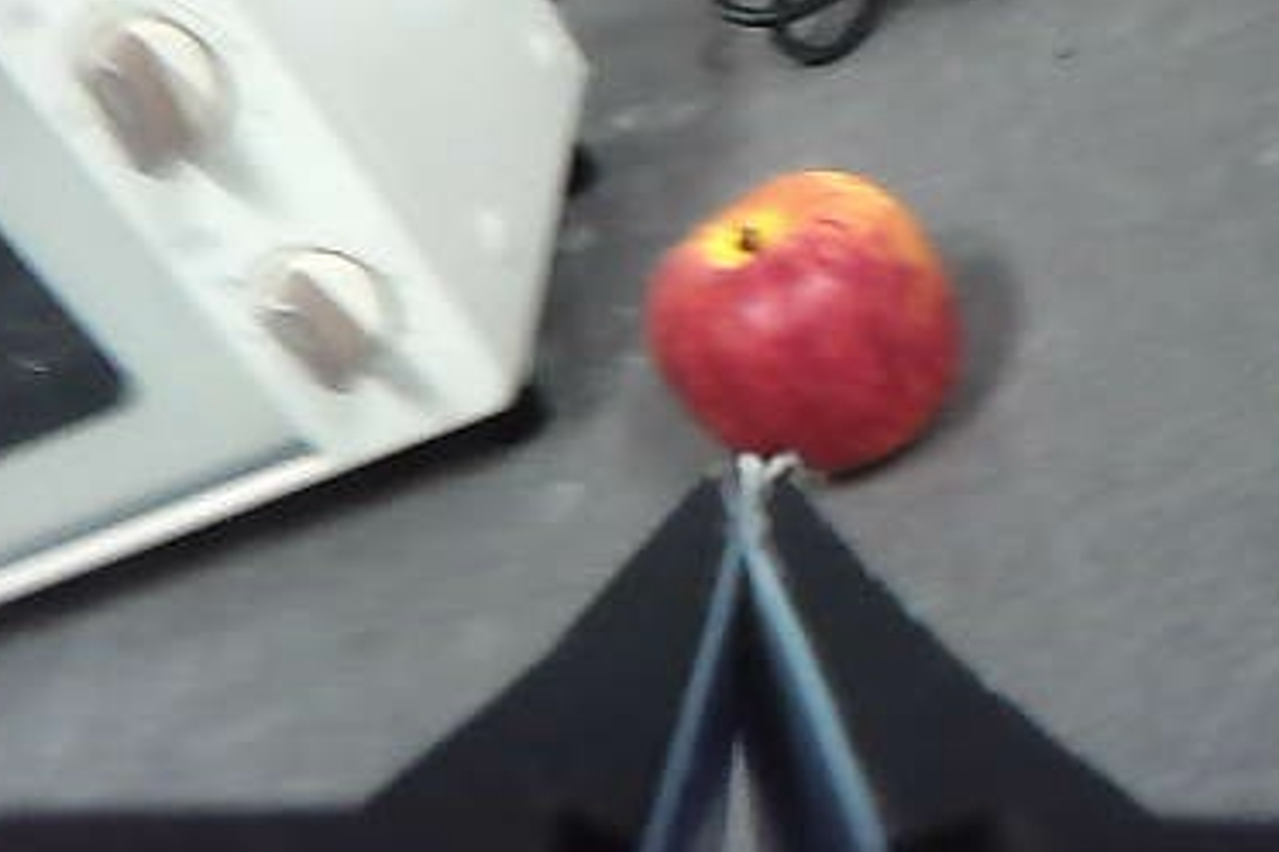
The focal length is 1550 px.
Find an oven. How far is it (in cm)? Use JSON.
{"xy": [73, 187], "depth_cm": 39.8}
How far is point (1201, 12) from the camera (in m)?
0.505
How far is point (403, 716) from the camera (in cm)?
39.6
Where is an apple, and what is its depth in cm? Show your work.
Location: (799, 317)
Opposite edges: (689, 411), (935, 247)
Span in pixels = √((935 − 689)² + (411 − 247)²) = 296 px
Physical span ≈ 7.3 cm
Distance = focal length × physical span / span in pixels = 1550 × 7.3 / 296 = 38.2 cm
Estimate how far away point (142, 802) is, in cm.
41.3
